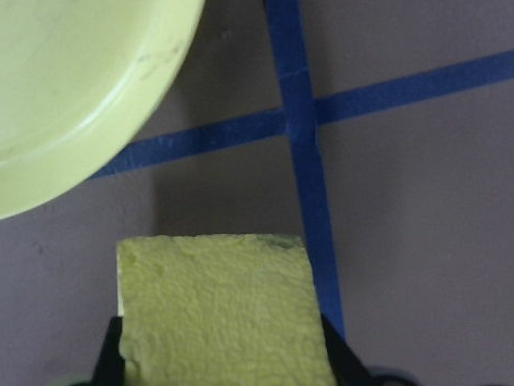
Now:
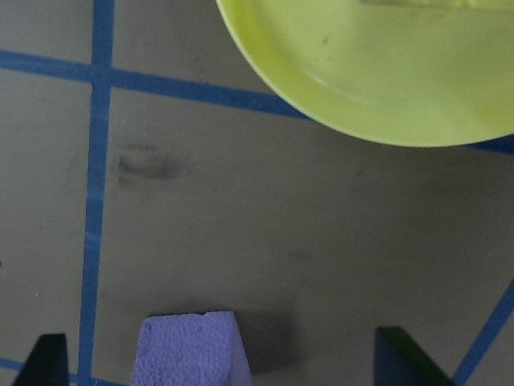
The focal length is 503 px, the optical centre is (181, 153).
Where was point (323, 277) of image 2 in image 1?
hidden
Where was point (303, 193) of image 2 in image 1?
[1, 296]
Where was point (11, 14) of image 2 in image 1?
out of view
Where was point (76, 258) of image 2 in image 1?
out of view
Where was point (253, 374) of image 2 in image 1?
out of view
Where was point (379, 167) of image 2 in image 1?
[58, 234]
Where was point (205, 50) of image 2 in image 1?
out of view
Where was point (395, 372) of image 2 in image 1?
on the gripper
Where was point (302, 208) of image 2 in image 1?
[14, 312]
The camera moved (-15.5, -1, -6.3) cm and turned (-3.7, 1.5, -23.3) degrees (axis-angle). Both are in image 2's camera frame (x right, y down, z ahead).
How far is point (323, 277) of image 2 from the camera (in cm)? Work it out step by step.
Match in image 1: hidden, so can't triangulate
Depth by eye: about 28.8 cm
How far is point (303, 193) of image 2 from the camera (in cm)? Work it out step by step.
Match in image 1: (1, 296)
Lens distortion: small
With the camera's turn undone = (1, 296) rotated by (3.7, -1.5, 23.3) degrees = (-47, 179)
Parallax in x = -47 - 303 = -350 px
Pixels from centre = -47 - 181 = -228 px
Depth = (focal length * move right - pixels from centre * move ahead) / parallax = (503 * (-15.5) - (-228) * (-6.3)) / (-350) = (-7796.5 - 1436.4) / (-350) = -9232.9 / (-350) = 26.4 cm
